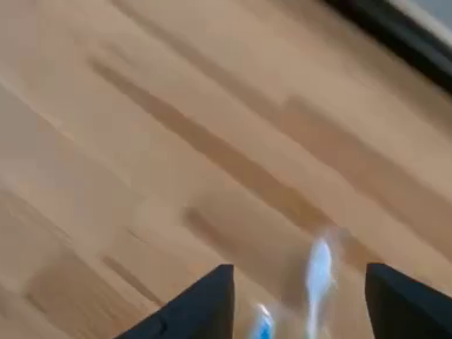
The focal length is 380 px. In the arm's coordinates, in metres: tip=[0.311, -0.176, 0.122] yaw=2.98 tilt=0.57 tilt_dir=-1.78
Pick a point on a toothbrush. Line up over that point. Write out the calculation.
Toothbrush: pixel (260, 337)
Spot straight below the gripper: (280, 284)
Offset right in the image ≈ -0.012 m
Offset up in the image ≈ -0.030 m
Image right, in the arm's axes = (cos(yaw), sin(yaw)) = (cos(2.98), sin(2.98)) = (-0.987, 0.161)
Image up, in the arm's axes = (-sin(yaw), cos(yaw)) = (-0.161, -0.987)
Move = offset right · image right + offset up · image up = -0.012 · (-0.987, 0.161) + (-0.030) · (-0.161, -0.987) = (0.017, 0.028) m
Target = tip + move = (0.311, -0.176) + (0.017, 0.028) = (0.328, -0.148) m
Length of the move = √(0.017² + 0.028²) = 0.033 m
Lined up already (within 0.02 m)? 0.033 ≥ 0.02, so no
